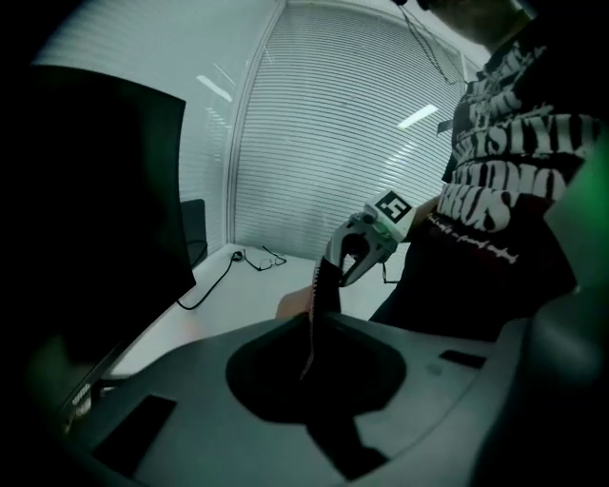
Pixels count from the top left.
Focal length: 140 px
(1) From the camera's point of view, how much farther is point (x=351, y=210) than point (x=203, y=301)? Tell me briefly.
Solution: Point (x=351, y=210) is 31.0 cm farther back.
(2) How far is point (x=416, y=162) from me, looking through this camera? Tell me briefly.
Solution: Depth: 56.1 cm.
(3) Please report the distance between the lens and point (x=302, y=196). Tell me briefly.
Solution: 68.4 cm, roughly.
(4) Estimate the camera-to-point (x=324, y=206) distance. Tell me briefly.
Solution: Roughly 69.1 cm from the viewpoint.
